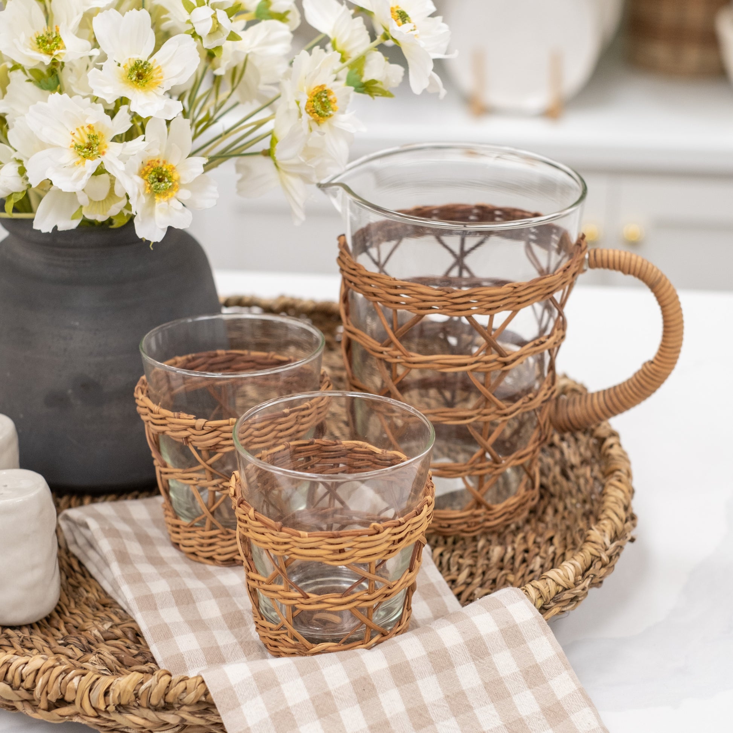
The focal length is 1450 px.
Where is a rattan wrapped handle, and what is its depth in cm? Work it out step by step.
Position in the image: (649, 371)
Edges: (597, 423), (657, 268)
Span in the image = sqrt((657 - 597)^2 + (423 - 268)^2) = 166 px
True span: about 9.1 cm
Distance from the camera = focal length * true span / span in the image = 1450 * 9.1 / 166 = 79.5 cm
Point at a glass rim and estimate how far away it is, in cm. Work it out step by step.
Position in the image: (460, 223)
Edges: (316, 184), (587, 193)
Span in the image = sqrt((587 - 316)^2 + (193 - 184)^2) = 271 px
True span: about 14.4 cm
Distance from the camera = focal length * true span / span in the image = 1450 * 14.4 / 271 = 77.0 cm
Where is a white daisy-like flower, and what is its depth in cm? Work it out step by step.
Position in the image: (167, 180)
Edges: (158, 240), (176, 117)
Span in the image = sqrt((176 - 158)^2 + (240 - 117)^2) = 124 px
True span: about 6.0 cm
Distance from the camera = focal length * true span / span in the image = 1450 * 6.0 / 124 = 70.2 cm
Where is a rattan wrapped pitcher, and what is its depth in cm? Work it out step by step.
Position in the image: (475, 311)
Edges: (432, 147), (529, 507)
Span in the image = sqrt((529 - 432)^2 + (507 - 147)^2) = 373 px
True span: about 20.2 cm
Distance from the camera = focal length * true span / span in the image = 1450 * 20.2 / 373 = 78.5 cm
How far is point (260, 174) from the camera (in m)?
0.757
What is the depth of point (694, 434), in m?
0.928
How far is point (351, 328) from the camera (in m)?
0.775
